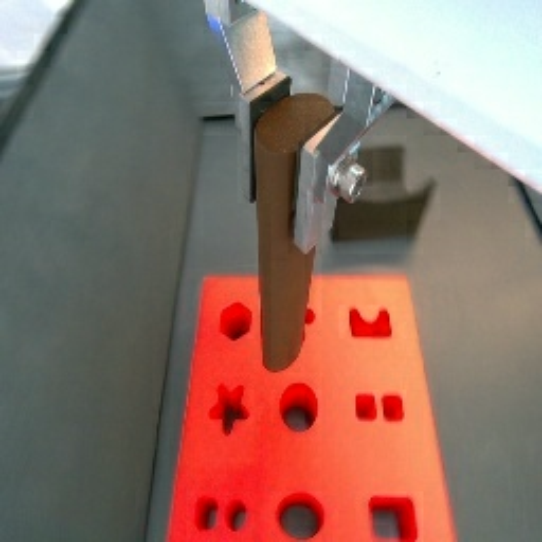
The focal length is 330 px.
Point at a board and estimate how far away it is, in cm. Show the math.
Pixel: (339, 456)
Edge pixels: (187, 408), (430, 408)
Apparent span = 430 - 187 = 243 px
Actual span ≈ 22.7 cm
Distance from the camera = focal length * actual span / apparent span = 330 * 22.7 / 243 = 30.8 cm
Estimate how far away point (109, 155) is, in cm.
41.5
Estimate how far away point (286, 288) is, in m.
0.177
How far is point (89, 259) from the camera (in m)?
0.354
